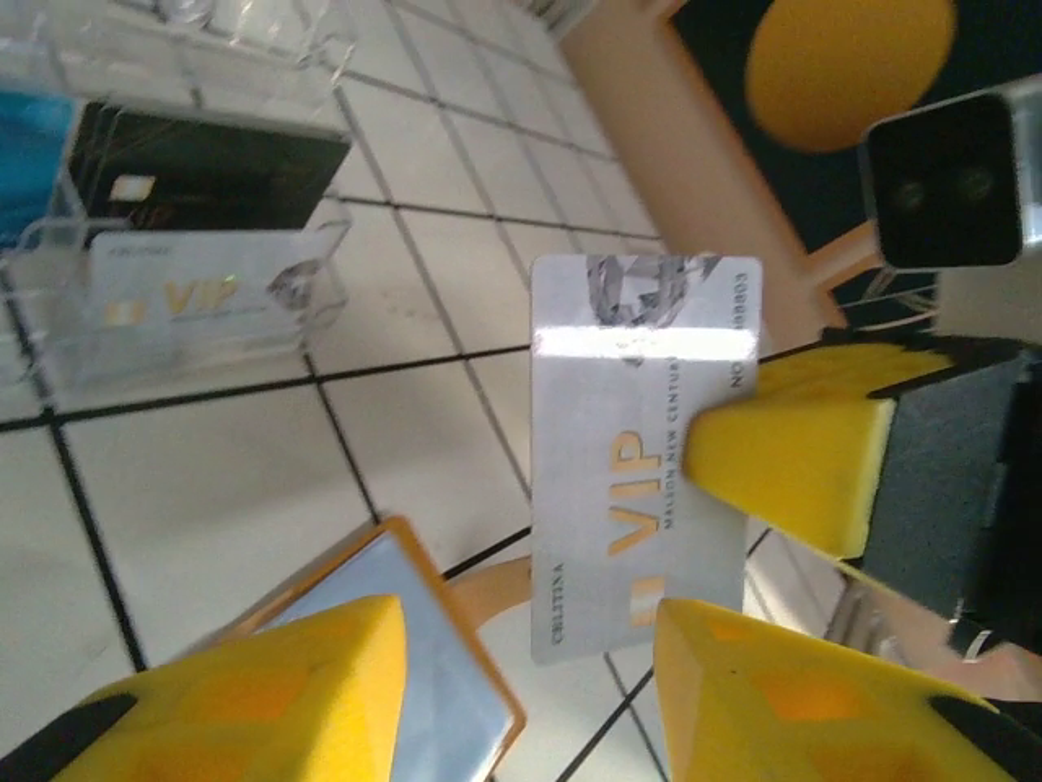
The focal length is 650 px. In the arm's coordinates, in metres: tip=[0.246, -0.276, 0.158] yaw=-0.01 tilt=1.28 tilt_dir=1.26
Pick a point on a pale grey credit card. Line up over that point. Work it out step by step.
Pale grey credit card: pixel (645, 341)
Where the gripper would land: (141, 764)
Gap right in the image ≈ 0.019 m
Gap up in the image ≈ 0.060 m
Image right, in the arm's axes = (cos(yaw), sin(yaw)) = (cos(-0.01), sin(-0.01)) = (1.000, -0.010)
Image up, in the arm's axes = (-sin(yaw), cos(yaw)) = (0.010, 1.000)
Move = gap right · image right + gap up · image up = 0.019 · (1.000, -0.010) + 0.060 · (0.010, 1.000) = (0.020, 0.060) m
Target = tip + move = (0.246, -0.276) + (0.020, 0.060) = (0.266, -0.216) m
Length of the move = √(0.020² + 0.060²) = 0.063 m
Lined up before moving (within 0.02 m)? 0.063 ≥ 0.02, so no
